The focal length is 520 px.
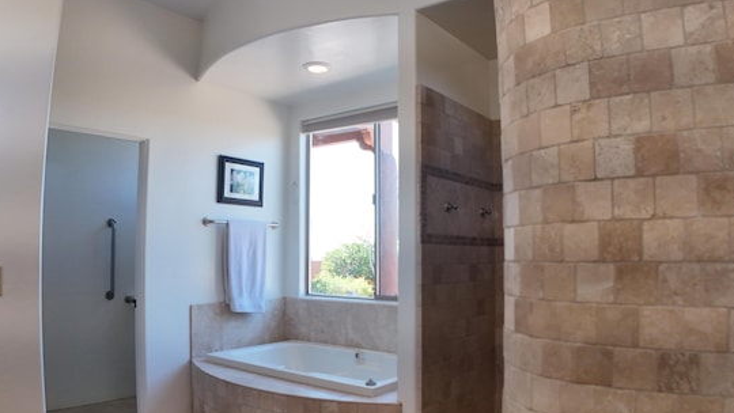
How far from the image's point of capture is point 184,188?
12.3 feet

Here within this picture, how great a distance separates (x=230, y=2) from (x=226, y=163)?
45.2 inches

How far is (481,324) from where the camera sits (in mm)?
3095

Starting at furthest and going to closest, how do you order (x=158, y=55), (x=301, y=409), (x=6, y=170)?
(x=158, y=55) → (x=301, y=409) → (x=6, y=170)

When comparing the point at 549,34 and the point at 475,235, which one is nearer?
the point at 549,34

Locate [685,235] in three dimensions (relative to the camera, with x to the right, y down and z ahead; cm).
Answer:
(84, 8, 134)

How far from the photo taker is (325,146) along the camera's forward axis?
441 centimetres

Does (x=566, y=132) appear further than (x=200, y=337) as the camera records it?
No

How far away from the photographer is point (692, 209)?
1340 mm

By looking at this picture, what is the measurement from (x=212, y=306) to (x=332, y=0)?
232cm

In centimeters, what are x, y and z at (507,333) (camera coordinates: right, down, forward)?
(49, 44, 179)

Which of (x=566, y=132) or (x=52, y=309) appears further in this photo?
(x=52, y=309)

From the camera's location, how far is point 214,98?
398 cm

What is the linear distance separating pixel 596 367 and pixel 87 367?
4.08 metres

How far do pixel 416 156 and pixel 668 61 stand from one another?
1432mm

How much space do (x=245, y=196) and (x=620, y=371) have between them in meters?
3.25

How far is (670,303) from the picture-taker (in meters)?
1.35

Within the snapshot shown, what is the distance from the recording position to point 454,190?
2978 millimetres

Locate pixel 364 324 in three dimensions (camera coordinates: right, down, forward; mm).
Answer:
(-14, 872, 3852)

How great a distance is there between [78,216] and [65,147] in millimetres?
558

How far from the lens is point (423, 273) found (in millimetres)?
2668

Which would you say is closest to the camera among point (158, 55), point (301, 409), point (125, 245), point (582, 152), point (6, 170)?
point (582, 152)

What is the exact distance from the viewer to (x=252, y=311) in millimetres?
4062
